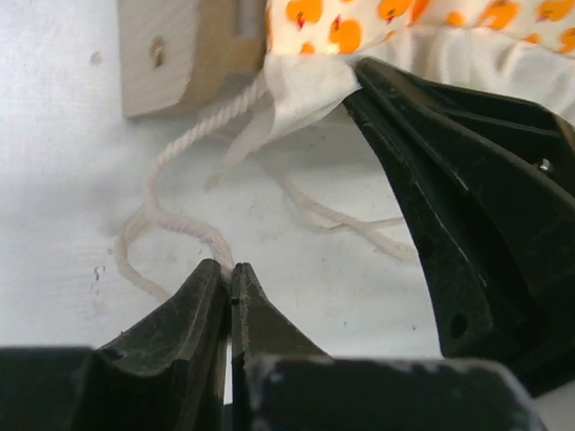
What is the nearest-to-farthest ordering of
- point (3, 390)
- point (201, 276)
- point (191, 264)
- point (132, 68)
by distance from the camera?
point (3, 390) → point (201, 276) → point (132, 68) → point (191, 264)

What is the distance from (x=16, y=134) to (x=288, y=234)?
0.627 ft

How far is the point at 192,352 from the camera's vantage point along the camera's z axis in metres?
0.074

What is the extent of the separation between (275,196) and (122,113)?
4.74 inches

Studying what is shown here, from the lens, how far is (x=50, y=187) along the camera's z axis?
25.5 centimetres

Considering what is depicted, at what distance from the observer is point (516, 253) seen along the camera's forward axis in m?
0.139

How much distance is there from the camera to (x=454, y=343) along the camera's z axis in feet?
0.491

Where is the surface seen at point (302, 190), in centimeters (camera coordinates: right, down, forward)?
(1.0, -1.9, 34.0)

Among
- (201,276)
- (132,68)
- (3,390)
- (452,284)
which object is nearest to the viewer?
(3,390)

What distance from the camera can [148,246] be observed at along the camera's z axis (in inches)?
11.41

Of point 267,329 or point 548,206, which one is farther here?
point 548,206

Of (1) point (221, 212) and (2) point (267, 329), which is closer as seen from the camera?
(2) point (267, 329)

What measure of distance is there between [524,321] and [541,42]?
0.160m

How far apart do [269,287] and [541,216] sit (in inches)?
8.95

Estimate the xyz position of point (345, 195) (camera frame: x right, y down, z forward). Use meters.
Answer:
(0.044, -0.015, 0.360)

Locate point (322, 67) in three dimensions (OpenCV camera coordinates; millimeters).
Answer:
(13, -59, 182)

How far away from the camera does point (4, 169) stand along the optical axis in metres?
0.242

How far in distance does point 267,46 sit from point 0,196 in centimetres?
18.2

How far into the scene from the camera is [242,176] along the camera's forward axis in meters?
0.315

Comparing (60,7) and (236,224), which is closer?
(60,7)

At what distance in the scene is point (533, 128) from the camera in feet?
0.570

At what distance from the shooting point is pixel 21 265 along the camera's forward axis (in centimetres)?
25.4
